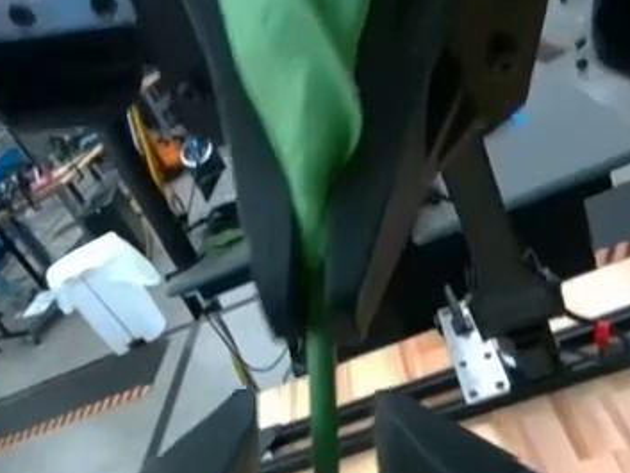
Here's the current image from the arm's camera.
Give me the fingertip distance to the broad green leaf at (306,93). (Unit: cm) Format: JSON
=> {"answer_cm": 6.0}
